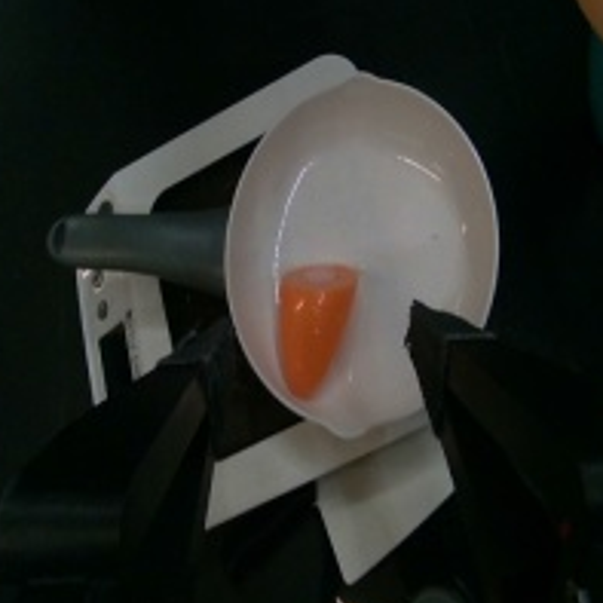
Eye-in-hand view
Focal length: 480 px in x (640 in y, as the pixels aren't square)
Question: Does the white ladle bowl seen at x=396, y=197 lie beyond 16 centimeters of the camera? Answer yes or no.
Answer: Yes.

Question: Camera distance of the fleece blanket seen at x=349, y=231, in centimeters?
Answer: I don't see any fleece blanket in this image.

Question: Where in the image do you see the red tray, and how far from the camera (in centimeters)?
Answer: I don't see the red tray anywhere in the frame.

